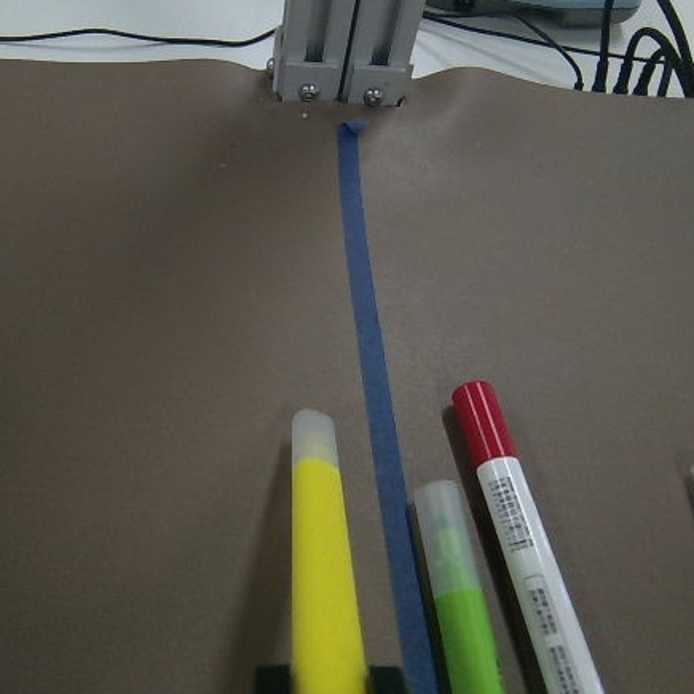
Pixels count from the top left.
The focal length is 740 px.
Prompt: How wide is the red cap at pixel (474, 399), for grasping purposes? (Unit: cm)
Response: about 1.5cm

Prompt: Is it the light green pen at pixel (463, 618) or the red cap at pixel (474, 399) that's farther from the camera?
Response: the red cap

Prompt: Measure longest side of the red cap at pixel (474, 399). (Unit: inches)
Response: about 1.1in

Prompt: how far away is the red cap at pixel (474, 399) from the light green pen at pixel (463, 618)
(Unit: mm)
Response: about 78mm

